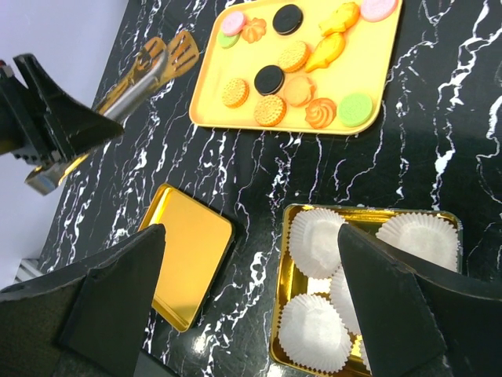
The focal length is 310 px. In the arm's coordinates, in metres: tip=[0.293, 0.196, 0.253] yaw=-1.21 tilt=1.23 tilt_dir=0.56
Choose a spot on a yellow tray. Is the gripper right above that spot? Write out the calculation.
Yellow tray: pixel (293, 283)
Going straight down, the gripper lands at: (359, 263)
Error right in the picture: about -0.075 m
Error up in the picture: about -0.020 m
Picture right, in the arm's axes = (cos(yaw), sin(yaw)) = (cos(-1.21), sin(-1.21)) = (0.353, -0.936)
Picture up, in the arm's axes = (-sin(yaw), cos(yaw)) = (0.936, 0.353)
Move = error right * picture right + error up * picture up = -0.075 * (0.353, -0.936) + (-0.020) * (0.936, 0.353) = (-0.045, 0.063) m
Target = tip + move = (0.293, 0.196) + (-0.045, 0.063) = (0.248, 0.259) m
Length of the move = sqrt((-0.045)^2 + 0.063^2) = 0.077 m
Lined up (within 0.02 m)? 0.077 >= 0.02, so no
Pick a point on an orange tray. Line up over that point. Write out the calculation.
Orange tray: pixel (359, 70)
Going straight down, the gripper lands at: (359, 263)
Error right in the picture: about 0.030 m
Error up in the picture: about 0.240 m
Picture right, in the arm's axes = (cos(yaw), sin(yaw)) = (cos(-1.21), sin(-1.21)) = (0.353, -0.936)
Picture up, in the arm's axes = (-sin(yaw), cos(yaw)) = (0.936, 0.353)
Move = error right * picture right + error up * picture up = 0.030 * (0.353, -0.936) + 0.240 * (0.936, 0.353) = (0.235, 0.057) m
Target = tip + move = (0.293, 0.196) + (0.235, 0.057) = (0.528, 0.253) m
Length of the move = sqrt(0.235^2 + 0.057^2) = 0.242 m
Lined up before the move (within 0.02 m)? 0.242 >= 0.02, so no
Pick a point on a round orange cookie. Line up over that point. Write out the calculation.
Round orange cookie: pixel (293, 58)
Going straight down, the gripper lands at: (359, 263)
Error right in the picture: about -0.053 m
Error up in the picture: about 0.282 m
Picture right, in the arm's axes = (cos(yaw), sin(yaw)) = (cos(-1.21), sin(-1.21)) = (0.353, -0.936)
Picture up, in the arm's axes = (-sin(yaw), cos(yaw)) = (0.936, 0.353)
Move = error right * picture right + error up * picture up = -0.053 * (0.353, -0.936) + 0.282 * (0.936, 0.353) = (0.245, 0.149) m
Target = tip + move = (0.293, 0.196) + (0.245, 0.149) = (0.538, 0.345) m
Length of the move = sqrt(0.245^2 + 0.149^2) = 0.287 m
Lined up before the move (within 0.02 m)? 0.287 >= 0.02, so no
